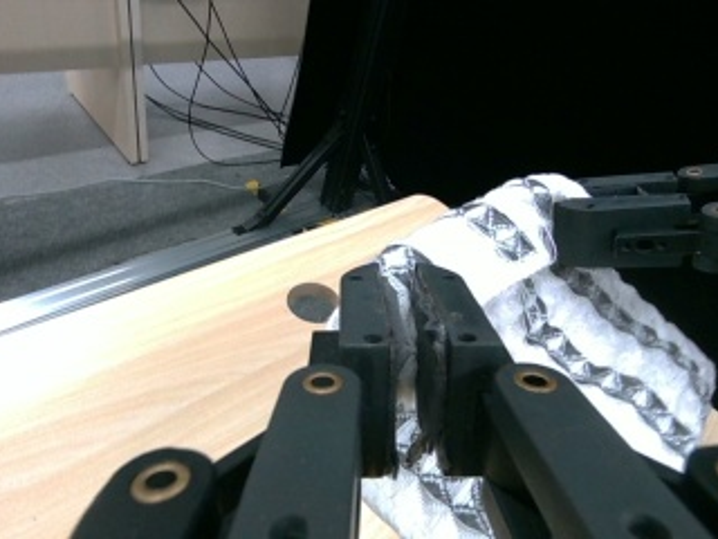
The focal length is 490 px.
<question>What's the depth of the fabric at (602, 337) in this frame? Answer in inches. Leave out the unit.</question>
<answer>7.1</answer>
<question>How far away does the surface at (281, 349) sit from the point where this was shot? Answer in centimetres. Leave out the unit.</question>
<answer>39.1</answer>
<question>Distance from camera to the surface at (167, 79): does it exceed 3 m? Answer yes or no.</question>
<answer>no</answer>
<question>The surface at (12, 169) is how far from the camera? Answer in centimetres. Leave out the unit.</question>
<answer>139.9</answer>
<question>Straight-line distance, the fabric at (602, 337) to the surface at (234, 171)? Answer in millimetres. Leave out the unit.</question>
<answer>1605</answer>
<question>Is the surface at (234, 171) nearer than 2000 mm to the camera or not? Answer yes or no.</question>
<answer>yes</answer>
